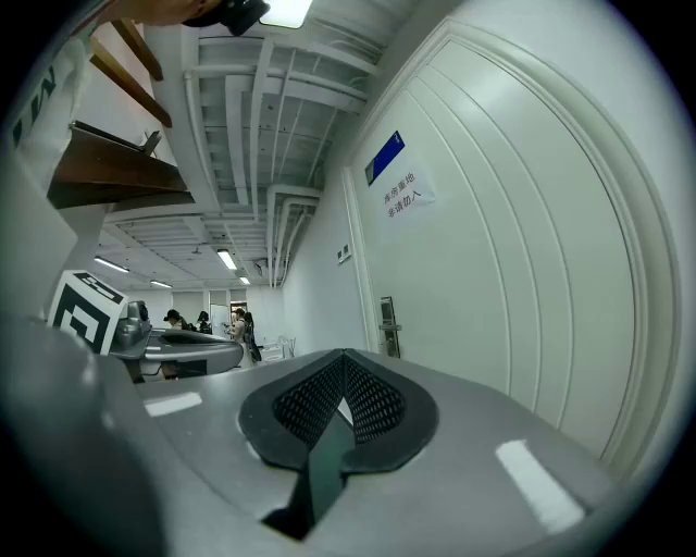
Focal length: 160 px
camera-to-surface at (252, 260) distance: 3.10 m
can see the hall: true
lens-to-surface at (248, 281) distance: 3.36 m
